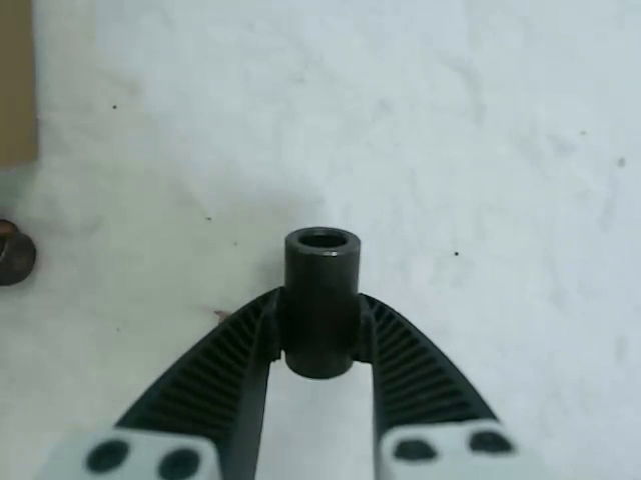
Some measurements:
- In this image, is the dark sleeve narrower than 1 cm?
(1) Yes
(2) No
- (2)
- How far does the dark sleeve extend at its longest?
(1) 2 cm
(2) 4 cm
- (2)
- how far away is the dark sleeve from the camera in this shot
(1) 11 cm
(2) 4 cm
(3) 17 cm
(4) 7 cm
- (1)
